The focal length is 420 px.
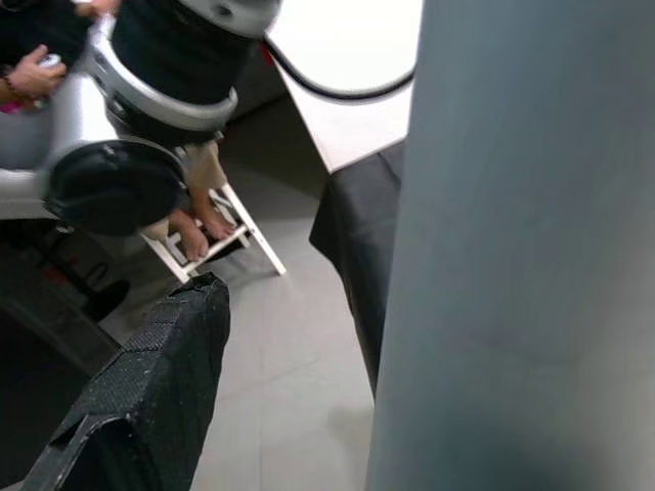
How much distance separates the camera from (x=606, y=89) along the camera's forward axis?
0.333ft

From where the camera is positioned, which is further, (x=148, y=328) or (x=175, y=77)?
(x=175, y=77)

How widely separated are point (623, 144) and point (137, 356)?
0.393 ft

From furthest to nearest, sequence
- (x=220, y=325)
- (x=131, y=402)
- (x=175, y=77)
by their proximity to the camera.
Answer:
(x=175, y=77) > (x=220, y=325) > (x=131, y=402)

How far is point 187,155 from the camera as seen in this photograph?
23.4cm

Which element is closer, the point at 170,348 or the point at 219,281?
the point at 170,348

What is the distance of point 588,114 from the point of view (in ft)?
0.34

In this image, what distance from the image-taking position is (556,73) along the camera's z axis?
10.5cm

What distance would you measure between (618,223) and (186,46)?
17.5 cm

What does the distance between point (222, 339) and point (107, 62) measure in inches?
6.32

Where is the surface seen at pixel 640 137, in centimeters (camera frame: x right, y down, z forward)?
(7.7, -2.6, 10.2)

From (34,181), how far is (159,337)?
0.610ft

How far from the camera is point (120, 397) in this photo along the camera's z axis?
0.204ft

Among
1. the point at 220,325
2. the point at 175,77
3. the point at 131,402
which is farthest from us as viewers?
the point at 175,77

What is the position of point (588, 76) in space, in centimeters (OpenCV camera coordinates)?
(6.4, -4.1, 10.2)

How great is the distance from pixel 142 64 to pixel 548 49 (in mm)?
165

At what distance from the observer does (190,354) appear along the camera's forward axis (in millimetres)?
78

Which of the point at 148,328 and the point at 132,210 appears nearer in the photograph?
the point at 148,328

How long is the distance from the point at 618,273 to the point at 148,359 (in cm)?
11.7

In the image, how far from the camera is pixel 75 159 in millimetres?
196

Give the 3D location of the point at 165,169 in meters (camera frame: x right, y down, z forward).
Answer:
(-0.083, -0.037, 0.212)

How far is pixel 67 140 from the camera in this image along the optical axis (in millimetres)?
197

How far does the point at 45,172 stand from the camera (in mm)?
204
